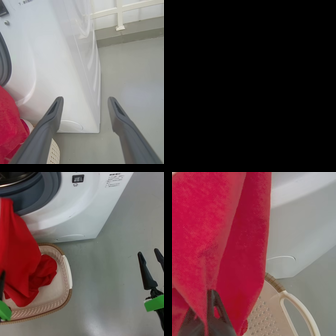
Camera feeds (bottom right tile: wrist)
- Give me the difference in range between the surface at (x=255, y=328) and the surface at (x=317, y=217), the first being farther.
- 5.8 cm.
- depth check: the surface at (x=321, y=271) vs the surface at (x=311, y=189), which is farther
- The surface at (x=321, y=271).
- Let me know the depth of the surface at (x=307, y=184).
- 20.5 cm.
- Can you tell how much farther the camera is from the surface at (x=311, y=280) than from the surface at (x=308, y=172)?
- 30.0 cm.
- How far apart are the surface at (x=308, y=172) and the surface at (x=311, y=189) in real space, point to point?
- 1.7 cm.
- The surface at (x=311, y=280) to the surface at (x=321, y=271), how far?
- 5.6 cm.
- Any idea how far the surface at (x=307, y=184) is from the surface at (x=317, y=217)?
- 6.5 cm.
